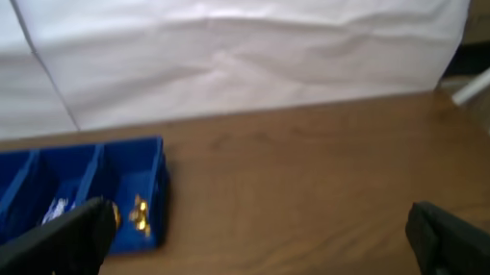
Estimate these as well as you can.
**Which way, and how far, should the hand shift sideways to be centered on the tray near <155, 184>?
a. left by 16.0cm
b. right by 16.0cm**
a. left by 16.0cm

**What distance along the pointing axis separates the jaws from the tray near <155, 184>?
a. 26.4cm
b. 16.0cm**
a. 26.4cm

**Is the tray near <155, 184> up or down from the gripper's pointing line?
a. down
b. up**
a. down

